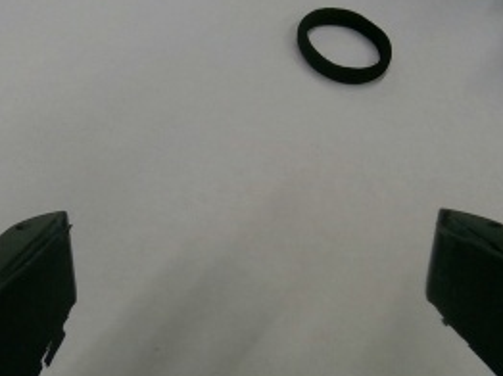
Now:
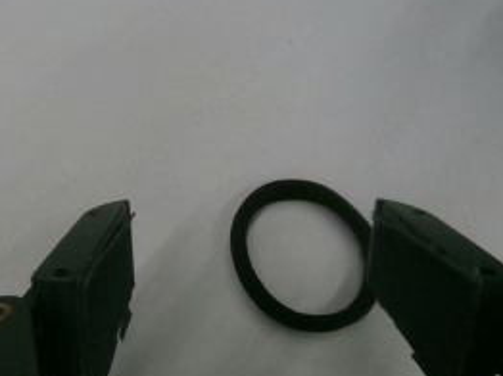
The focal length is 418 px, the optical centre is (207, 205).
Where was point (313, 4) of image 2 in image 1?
out of view
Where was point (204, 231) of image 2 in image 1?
[276, 38]
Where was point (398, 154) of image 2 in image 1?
[396, 6]
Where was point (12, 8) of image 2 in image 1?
out of view
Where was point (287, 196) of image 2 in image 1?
[327, 21]
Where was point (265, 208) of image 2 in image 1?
[314, 28]
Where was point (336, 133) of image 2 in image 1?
out of view
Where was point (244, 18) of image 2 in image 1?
out of view
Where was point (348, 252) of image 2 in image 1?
[367, 51]
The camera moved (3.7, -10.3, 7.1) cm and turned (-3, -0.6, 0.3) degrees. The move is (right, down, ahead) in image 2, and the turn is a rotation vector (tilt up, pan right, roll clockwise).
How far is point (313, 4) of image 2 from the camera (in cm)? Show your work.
In image 1: out of view, so can't triangulate
Depth by eye ≈ 18.0 cm
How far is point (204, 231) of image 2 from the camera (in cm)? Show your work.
In image 1: (276, 38)
Lens distortion: small
With the camera's turn undone = (276, 38) rotated by (3, 0.6, -0.3) degrees = (281, 11)
Shift in y = 11 - 231 = -220 px
Pixels from centre = 11 - 205 = -194 px
Depth = (focal length * move down - pixels from centre * move ahead) / shift = (418 * (-10.3) - (-194) * 7.1) / (-220) = (-4305.4 - (-1377.4)) / (-220) = -2928 / (-220) = 13.3 cm
